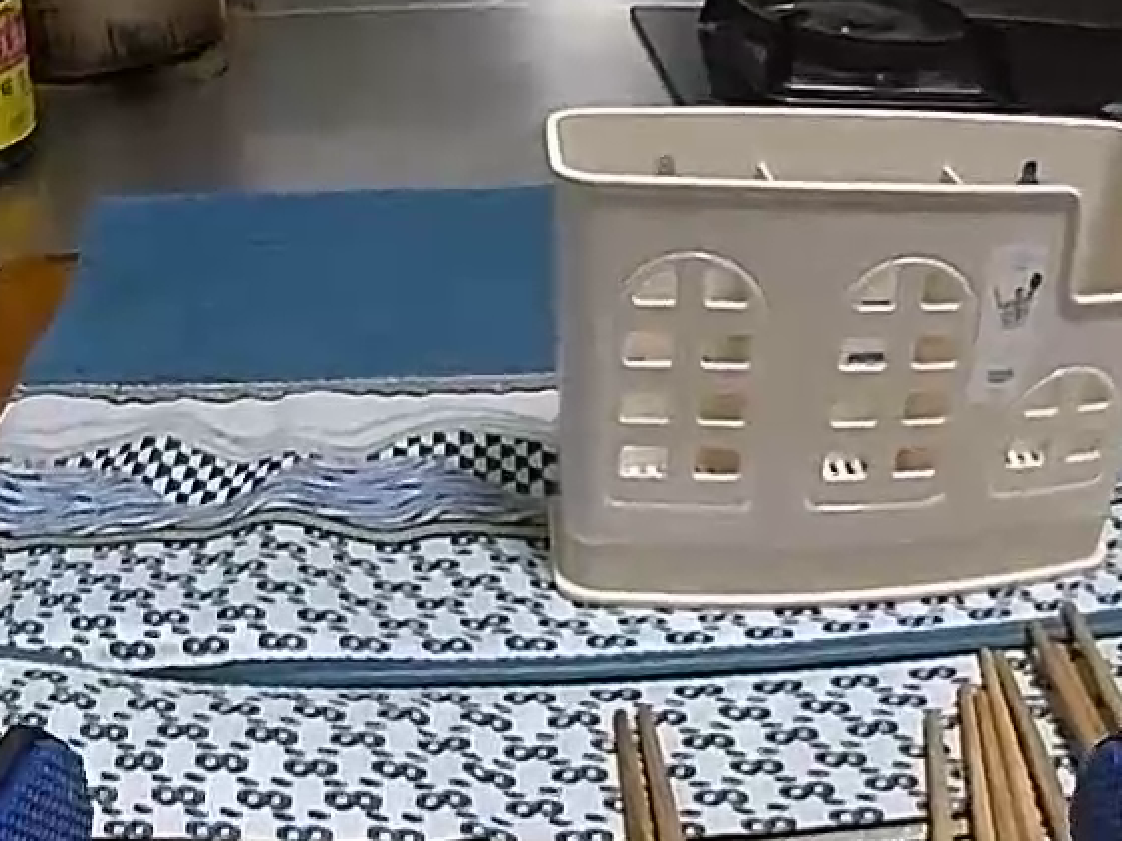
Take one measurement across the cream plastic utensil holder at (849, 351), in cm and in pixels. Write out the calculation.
Real size ~ 15.5 cm
Edges: (859, 112), (864, 597)
Size in the image = sqrt((864 - 859)**2 + (597 - 112)**2) = 485 px
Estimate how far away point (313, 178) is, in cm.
73.7
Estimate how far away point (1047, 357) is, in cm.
35.2
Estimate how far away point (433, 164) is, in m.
0.757
